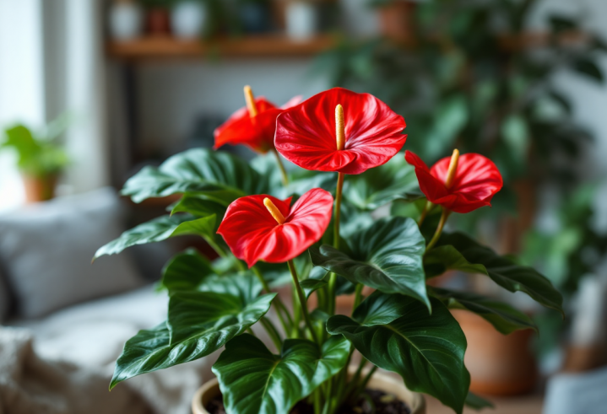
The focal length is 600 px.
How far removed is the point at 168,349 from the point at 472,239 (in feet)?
1.40

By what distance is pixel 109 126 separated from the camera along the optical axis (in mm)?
2919

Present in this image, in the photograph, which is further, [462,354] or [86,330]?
[86,330]

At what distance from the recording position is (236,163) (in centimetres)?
88

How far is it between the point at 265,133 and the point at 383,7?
200cm

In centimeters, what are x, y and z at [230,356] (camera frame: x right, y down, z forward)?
(-8, 17, 68)

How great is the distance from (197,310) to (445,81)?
2055 millimetres

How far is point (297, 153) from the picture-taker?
0.62 m

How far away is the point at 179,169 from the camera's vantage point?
864 mm

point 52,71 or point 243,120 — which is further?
point 52,71

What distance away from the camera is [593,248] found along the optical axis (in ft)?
7.68

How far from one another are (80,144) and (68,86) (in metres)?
0.26

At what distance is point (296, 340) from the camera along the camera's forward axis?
724 millimetres

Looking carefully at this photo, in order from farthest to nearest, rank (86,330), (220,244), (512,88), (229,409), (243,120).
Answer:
(512,88) > (86,330) > (220,244) > (243,120) > (229,409)

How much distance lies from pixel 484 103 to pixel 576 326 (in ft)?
3.30

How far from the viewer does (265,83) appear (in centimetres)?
307

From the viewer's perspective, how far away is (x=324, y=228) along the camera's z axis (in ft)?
1.85

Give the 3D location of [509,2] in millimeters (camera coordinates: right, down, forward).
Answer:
(874, -871, 2523)

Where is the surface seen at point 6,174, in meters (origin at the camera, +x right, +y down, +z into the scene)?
(-1.27, -0.14, 2.55)

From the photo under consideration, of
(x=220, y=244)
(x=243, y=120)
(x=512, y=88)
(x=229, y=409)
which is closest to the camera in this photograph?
(x=229, y=409)

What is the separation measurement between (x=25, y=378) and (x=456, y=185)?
87cm

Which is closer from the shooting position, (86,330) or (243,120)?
(243,120)

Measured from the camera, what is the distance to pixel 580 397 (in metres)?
1.57
